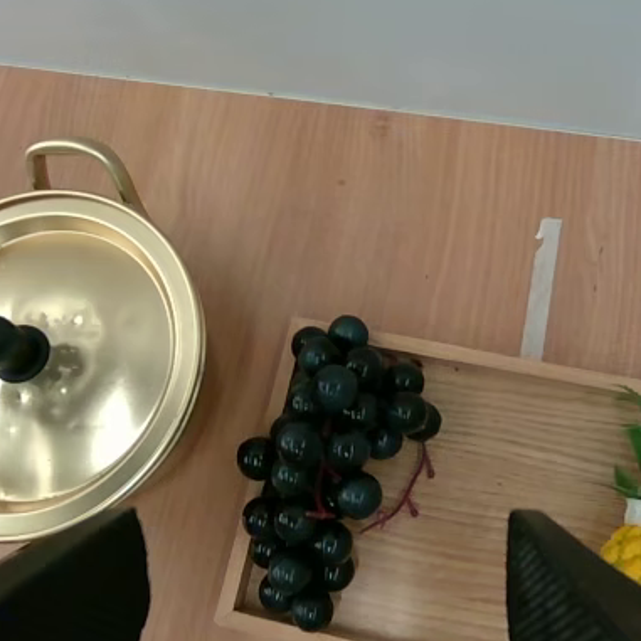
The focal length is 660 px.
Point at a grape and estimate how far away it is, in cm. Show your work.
Position in the image: (254, 451)
Edge pixels: (256, 438), (256, 480)
Span in pixels = 480 - 438 = 42 px
Actual span ≈ 2.0 cm
Depth = focal length * actual span / span in pixels = 660 * 2.0 / 42 = 31.4 cm
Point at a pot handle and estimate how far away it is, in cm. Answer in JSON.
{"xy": [90, 148], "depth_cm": 31.5}
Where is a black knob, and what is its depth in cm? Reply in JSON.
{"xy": [15, 352], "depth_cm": 28.7}
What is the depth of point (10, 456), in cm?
30.0
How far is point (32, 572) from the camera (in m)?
0.084
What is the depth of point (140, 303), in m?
0.318
